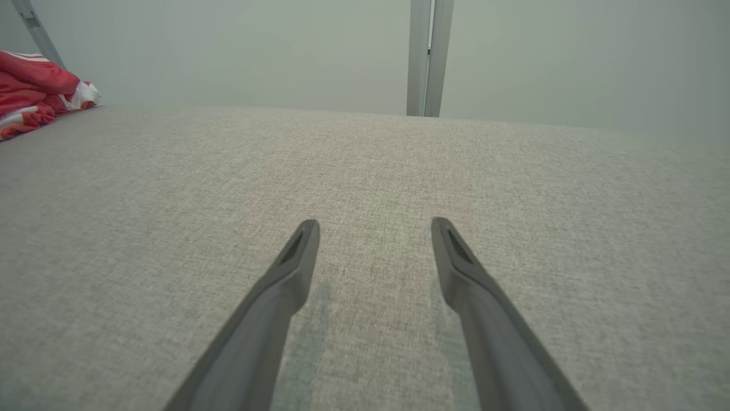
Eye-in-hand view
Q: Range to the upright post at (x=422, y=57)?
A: 53.9 cm
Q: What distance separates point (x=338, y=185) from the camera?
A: 18.1 cm
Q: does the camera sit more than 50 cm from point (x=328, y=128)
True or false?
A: False
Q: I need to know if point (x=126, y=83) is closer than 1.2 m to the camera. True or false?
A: True
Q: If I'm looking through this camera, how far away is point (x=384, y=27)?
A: 52.1 cm
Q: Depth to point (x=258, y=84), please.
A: 65.0 cm
